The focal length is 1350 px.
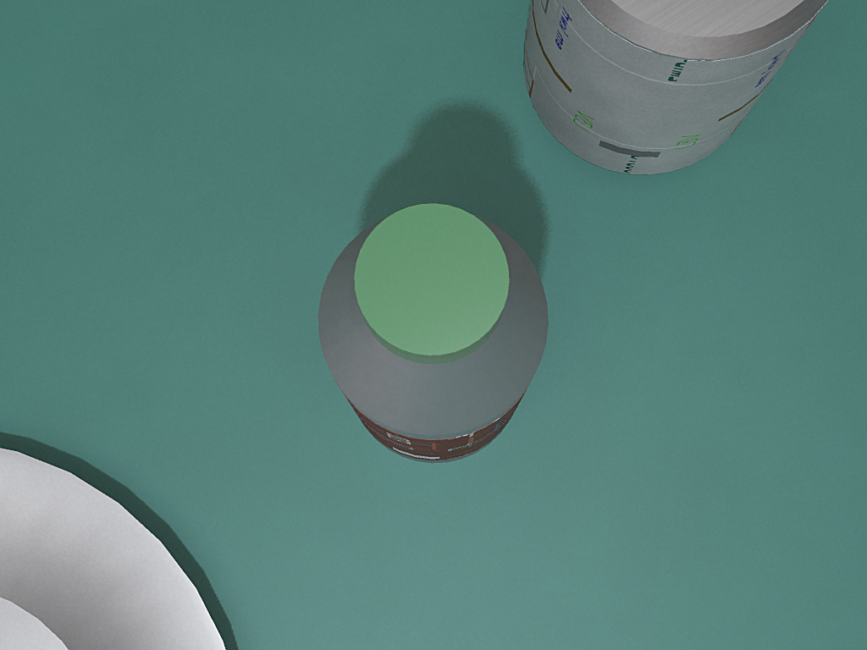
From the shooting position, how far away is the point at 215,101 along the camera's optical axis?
0.43 metres

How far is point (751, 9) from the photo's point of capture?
31.9 centimetres

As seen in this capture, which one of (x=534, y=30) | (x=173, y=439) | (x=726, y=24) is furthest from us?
(x=173, y=439)

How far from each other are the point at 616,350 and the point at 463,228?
16.4 cm

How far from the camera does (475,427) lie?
12.20 inches

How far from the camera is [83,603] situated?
39.7 centimetres

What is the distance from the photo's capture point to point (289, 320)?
0.42m

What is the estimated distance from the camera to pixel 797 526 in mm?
408

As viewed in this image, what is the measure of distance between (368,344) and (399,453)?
121 mm

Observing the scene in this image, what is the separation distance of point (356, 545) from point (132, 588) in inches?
2.63

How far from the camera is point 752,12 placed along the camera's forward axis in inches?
12.56

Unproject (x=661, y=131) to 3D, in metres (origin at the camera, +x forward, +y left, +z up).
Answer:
(0.378, -0.064, 0.054)

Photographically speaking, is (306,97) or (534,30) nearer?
(534,30)

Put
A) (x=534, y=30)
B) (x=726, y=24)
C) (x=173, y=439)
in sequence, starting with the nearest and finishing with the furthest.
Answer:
(x=726, y=24) → (x=534, y=30) → (x=173, y=439)

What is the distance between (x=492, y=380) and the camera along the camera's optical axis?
0.29 m

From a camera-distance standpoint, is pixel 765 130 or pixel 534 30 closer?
pixel 534 30

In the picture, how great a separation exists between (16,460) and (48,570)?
0.03 metres

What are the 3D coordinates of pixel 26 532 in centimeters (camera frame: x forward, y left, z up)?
(39.8, 12.0, -6.1)

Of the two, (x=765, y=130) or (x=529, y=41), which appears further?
(x=765, y=130)

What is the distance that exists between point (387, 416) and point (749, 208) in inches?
6.84

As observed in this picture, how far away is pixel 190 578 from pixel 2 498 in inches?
2.37

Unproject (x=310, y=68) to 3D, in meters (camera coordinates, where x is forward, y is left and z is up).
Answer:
(0.433, 0.039, 0.082)

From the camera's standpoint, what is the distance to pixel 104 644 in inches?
15.59
